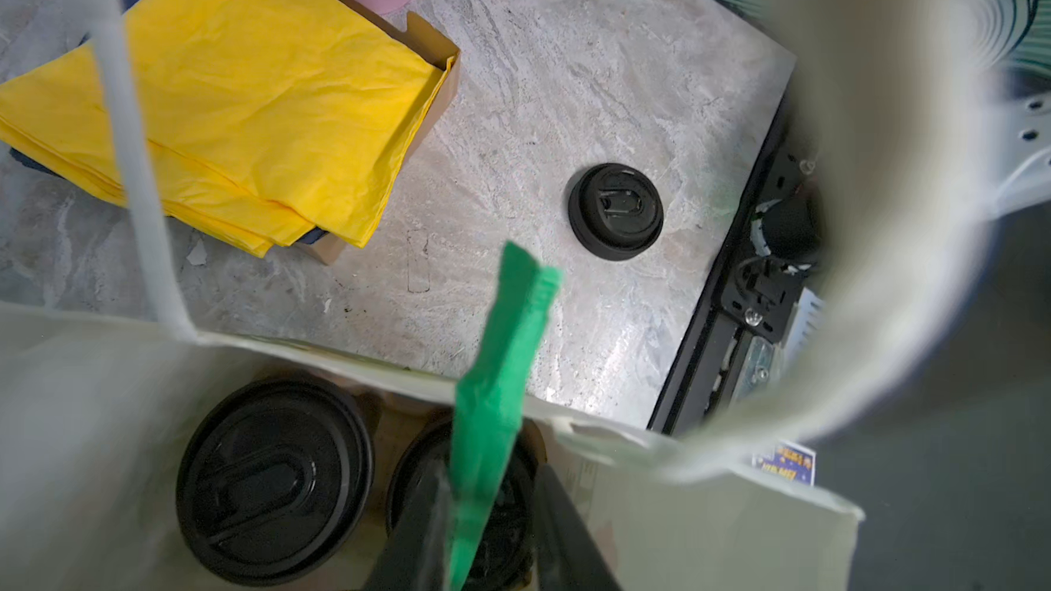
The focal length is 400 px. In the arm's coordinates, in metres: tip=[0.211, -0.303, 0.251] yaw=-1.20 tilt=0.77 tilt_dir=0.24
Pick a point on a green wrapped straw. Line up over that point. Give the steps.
Green wrapped straw: pixel (506, 354)
Spot straight below the gripper: (485, 481)
Error right in the picture ≈ -0.001 m
Error up in the picture ≈ 0.025 m
Picture right, in the arm's axes = (cos(yaw), sin(yaw)) = (cos(-1.20), sin(-1.20)) = (0.362, -0.932)
Picture up, in the arm's axes = (-sin(yaw), cos(yaw)) = (0.932, 0.362)
Move = error right × picture right + error up × picture up = -0.001 × (0.362, -0.932) + 0.025 × (0.932, 0.362) = (0.023, 0.010) m
Target = tip + move = (0.211, -0.303) + (0.023, 0.010) = (0.234, -0.293) m
Length of the move = √(0.023² + 0.010²) = 0.025 m
Lined up before the move (within 0.02 m)? 0.025 ≥ 0.02, so no
